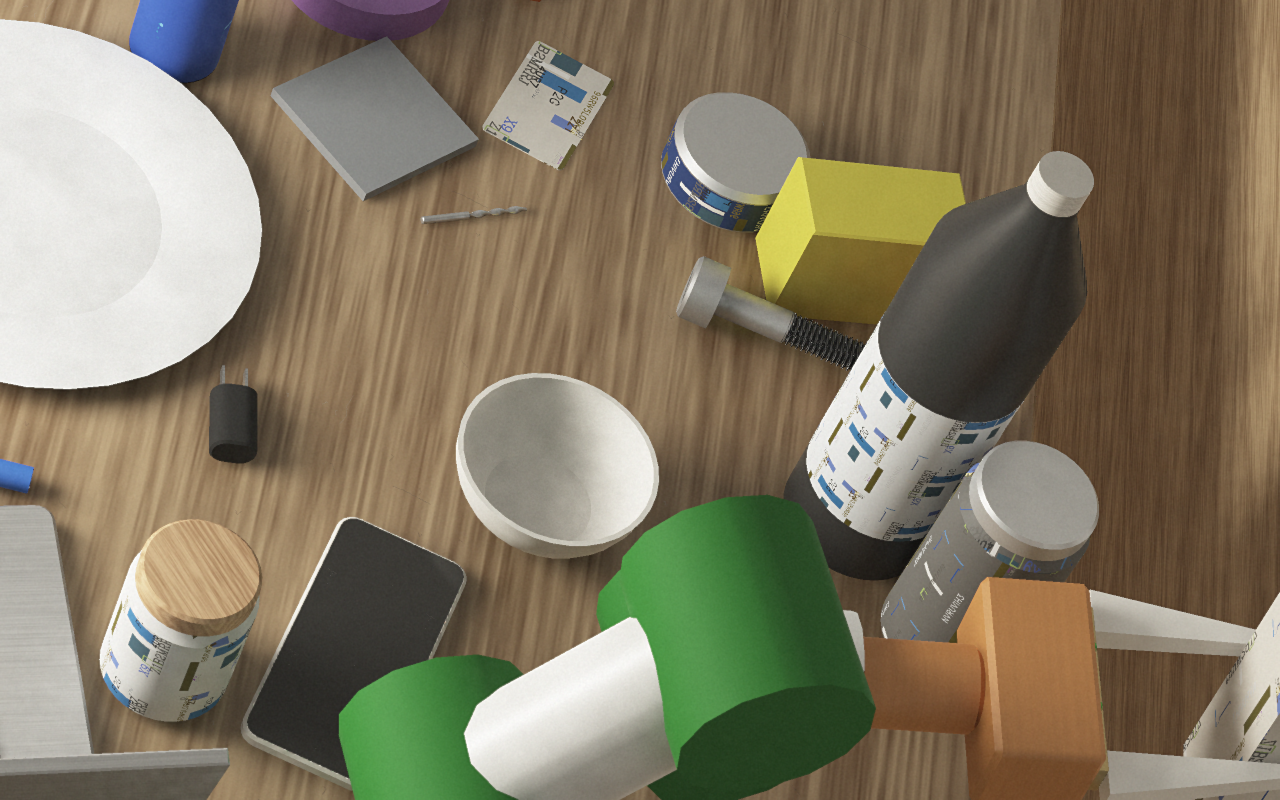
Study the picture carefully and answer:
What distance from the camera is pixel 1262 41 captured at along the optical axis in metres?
2.540

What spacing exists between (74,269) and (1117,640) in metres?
0.604

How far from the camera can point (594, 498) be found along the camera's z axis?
2.105 meters

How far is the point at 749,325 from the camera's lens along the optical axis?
2.197 meters

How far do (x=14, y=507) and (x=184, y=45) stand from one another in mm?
324

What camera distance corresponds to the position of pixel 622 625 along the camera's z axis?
1.730 metres

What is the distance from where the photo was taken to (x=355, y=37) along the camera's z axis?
2261 millimetres

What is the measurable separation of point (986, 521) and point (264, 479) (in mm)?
387

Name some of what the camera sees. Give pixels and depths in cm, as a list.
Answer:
- bowl (555, 465): 211.3 cm

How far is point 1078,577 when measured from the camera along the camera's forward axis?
260.2 cm

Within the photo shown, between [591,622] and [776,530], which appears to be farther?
[591,622]

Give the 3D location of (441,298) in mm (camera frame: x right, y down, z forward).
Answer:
(-112, -58, 2164)

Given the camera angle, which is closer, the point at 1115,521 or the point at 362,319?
the point at 362,319

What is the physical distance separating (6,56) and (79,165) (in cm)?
8.0

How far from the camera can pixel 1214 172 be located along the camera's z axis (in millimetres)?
2562

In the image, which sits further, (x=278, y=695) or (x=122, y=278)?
(x=122, y=278)

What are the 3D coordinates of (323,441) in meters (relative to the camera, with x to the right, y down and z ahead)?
(-0.172, 0.023, 2.080)

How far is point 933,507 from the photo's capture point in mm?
2087
